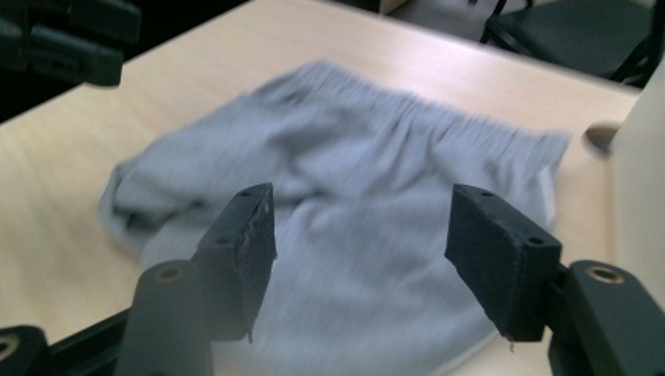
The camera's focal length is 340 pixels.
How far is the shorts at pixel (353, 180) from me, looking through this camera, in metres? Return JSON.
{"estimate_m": 0.28}

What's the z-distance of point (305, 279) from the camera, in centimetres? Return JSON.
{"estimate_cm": 23}

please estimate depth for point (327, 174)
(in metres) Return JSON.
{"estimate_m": 0.28}

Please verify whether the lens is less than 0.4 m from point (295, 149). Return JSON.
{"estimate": true}

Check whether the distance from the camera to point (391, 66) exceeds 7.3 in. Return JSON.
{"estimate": true}

